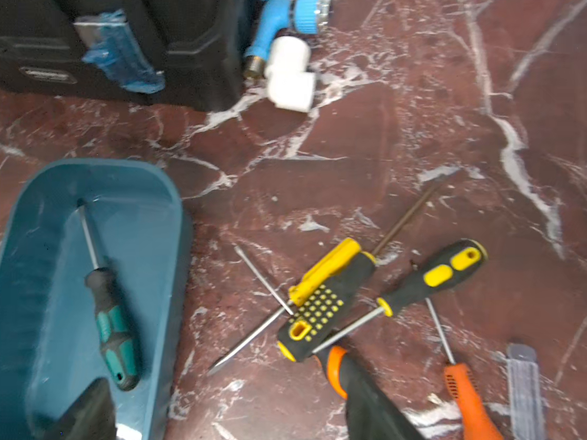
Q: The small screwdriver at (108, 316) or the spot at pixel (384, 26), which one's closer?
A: small screwdriver at (108, 316)
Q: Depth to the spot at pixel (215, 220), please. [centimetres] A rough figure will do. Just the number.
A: 33
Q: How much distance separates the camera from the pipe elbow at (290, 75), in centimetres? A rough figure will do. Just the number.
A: 32
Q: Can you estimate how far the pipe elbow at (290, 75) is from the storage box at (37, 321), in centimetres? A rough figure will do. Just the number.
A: 32
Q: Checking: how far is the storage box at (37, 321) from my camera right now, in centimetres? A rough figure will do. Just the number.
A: 31
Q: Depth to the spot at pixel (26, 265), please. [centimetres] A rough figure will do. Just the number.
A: 29
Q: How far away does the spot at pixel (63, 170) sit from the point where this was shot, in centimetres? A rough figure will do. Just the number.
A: 29
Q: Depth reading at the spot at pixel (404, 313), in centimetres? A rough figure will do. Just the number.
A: 31
